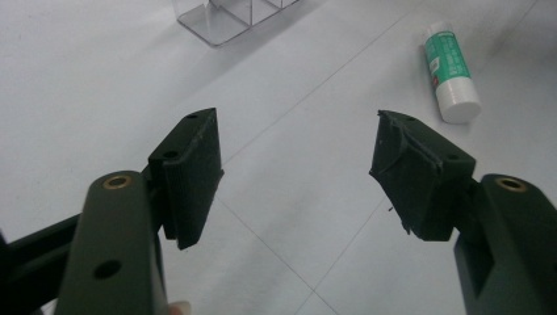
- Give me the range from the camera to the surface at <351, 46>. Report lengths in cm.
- 26.0 centimetres
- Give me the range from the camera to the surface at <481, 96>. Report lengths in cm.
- 23.8 centimetres
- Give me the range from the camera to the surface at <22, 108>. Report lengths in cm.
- 19.9 centimetres
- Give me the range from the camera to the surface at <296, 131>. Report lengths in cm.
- 20.6 centimetres
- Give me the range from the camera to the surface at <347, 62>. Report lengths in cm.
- 24.8 centimetres
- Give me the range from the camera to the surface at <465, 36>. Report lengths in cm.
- 28.1 centimetres
